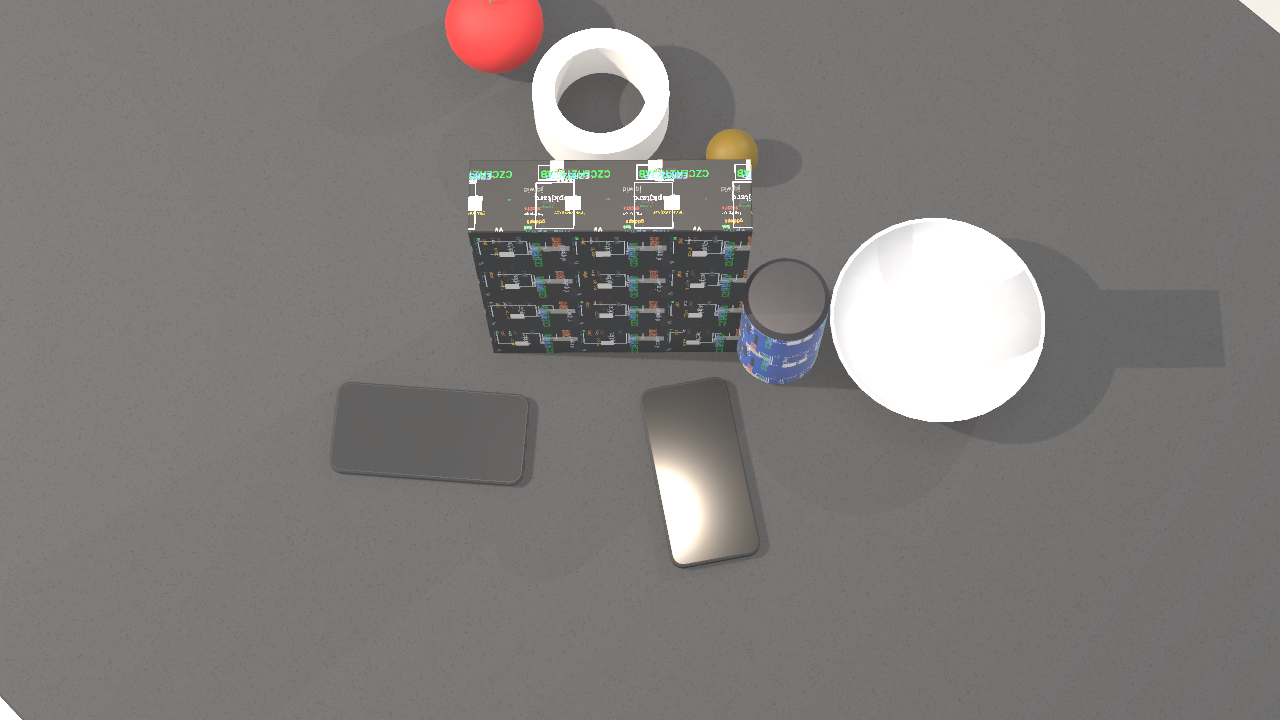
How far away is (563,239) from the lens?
4.956 feet

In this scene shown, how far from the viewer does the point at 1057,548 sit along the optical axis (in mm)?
1710

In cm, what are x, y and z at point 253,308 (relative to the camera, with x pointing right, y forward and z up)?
(-31.4, 177.0, 4.2)

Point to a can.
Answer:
[782, 320]

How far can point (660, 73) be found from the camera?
178.0 centimetres

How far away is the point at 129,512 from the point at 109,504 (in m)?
0.02

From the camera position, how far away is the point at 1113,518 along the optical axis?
1.72 meters

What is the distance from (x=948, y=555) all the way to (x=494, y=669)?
14.39 inches

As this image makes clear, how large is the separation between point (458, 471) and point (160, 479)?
0.24 meters

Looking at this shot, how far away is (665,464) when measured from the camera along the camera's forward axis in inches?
67.79

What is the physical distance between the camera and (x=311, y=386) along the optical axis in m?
1.75

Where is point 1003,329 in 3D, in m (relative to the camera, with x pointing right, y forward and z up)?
(0.292, 1.750, 0.025)

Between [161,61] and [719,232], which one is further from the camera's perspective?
[161,61]

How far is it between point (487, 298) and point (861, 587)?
1.217ft

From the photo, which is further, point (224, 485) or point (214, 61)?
point (214, 61)

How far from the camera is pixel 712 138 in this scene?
178.3cm

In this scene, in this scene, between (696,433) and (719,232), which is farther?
(696,433)

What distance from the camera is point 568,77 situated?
181.4cm
